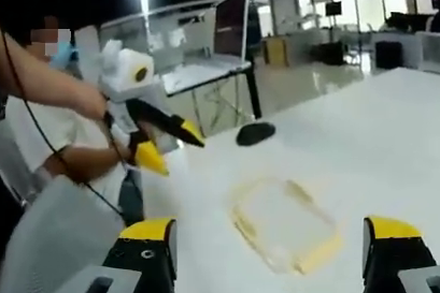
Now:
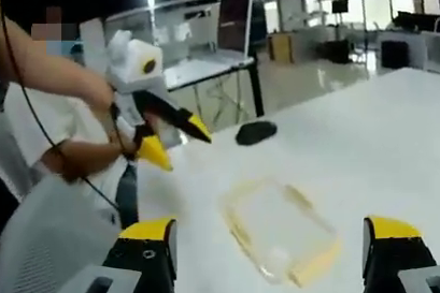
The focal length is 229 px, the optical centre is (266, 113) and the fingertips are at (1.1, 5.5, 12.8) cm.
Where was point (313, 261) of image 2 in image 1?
[315, 251]
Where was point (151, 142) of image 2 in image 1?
[146, 147]
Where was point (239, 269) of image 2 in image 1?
[244, 262]
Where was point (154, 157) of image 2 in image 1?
[150, 162]
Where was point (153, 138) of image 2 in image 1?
[148, 144]
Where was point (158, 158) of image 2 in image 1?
[154, 163]
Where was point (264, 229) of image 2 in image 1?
[267, 224]
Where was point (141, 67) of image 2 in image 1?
[133, 75]
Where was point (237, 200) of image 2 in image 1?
[241, 196]
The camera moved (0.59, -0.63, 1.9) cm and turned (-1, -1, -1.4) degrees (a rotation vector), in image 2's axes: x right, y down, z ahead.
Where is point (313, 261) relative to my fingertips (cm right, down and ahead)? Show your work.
Match in image 1: (315, 251)
Lens distortion: too large to triangulate
Estimated depth ≈ 22.5 cm
Right of the camera ≈ 5.5 cm
Down from the camera ≈ 17.5 cm
From the fingertips = (right, down, depth) - fingertips = (5.5, 17.5, 22.5) - (1.1, 5.5, 12.8) = (4.4, 12.0, 9.7) cm
Is that point where the fingertips would close? no
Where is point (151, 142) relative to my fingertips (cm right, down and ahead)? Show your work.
Match in image 1: (146, 147)
Lens distortion: too large to triangulate
Estimated depth ≈ 25.7 cm
Right of the camera ≈ -14.4 cm
Down from the camera ≈ 3.5 cm
From the fingertips = (right, down, depth) - fingertips = (-14.4, 3.5, 25.7) - (1.1, 5.5, 12.8) = (-15.5, -2.0, 12.9) cm
Is that point where the fingertips would close? no
